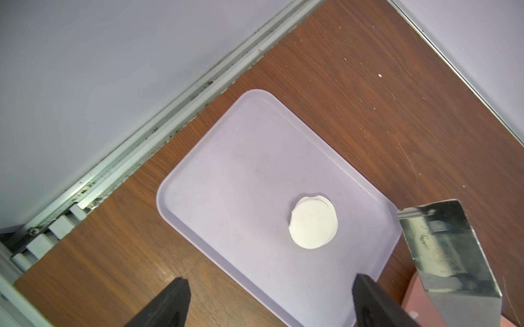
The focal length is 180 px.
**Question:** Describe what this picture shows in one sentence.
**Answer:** A pale purple tray with a flat white round item on it sits on a brown wood-grain surface, with a shiny metallic object to the right and dark gripper tips at the bottom edge.

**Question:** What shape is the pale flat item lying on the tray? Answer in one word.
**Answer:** round

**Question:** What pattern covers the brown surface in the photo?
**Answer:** wood grain

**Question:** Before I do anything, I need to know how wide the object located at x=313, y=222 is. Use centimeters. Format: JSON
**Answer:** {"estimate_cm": 7.6}

